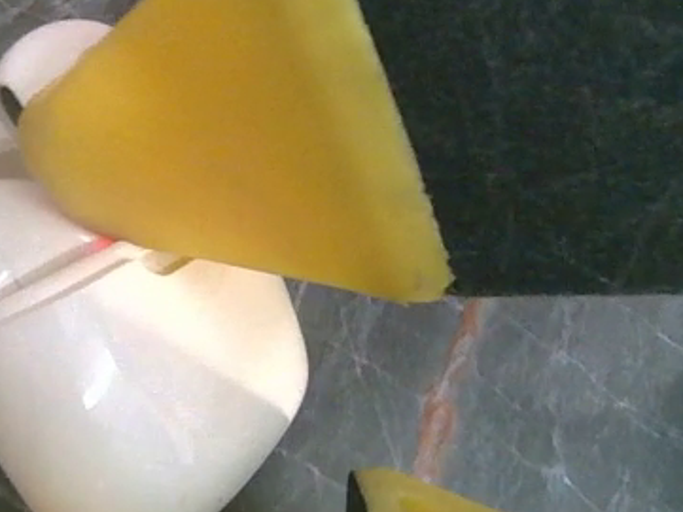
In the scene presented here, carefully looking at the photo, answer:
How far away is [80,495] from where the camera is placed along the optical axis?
67 mm

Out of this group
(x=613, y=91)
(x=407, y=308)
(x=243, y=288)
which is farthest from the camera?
(x=407, y=308)

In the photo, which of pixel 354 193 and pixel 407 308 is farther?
pixel 407 308

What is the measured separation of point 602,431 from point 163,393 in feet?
0.31

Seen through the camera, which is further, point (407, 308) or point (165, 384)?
point (407, 308)

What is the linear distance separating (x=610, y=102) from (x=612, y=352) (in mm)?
102

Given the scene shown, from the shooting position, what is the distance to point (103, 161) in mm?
64

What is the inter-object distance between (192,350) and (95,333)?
0.01 m

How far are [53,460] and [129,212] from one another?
0.02 m

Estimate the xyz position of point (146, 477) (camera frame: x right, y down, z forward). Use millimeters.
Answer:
(-18, 21, 68)

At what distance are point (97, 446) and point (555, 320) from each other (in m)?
0.10

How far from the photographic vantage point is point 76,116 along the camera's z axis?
62mm

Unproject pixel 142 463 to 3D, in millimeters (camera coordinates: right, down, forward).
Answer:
(-19, 19, 68)

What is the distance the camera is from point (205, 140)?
0.198 feet

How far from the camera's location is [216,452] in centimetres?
7.3

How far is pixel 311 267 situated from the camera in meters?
0.06

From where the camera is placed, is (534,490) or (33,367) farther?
(534,490)

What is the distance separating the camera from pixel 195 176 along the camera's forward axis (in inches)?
2.47

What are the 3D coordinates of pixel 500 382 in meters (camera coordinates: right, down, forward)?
(0.027, 0.022, 0.131)

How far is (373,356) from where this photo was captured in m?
0.12

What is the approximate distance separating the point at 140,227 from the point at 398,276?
0.98 inches

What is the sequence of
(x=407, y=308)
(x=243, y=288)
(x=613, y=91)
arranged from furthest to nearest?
(x=407, y=308)
(x=243, y=288)
(x=613, y=91)

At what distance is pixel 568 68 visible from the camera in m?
0.05
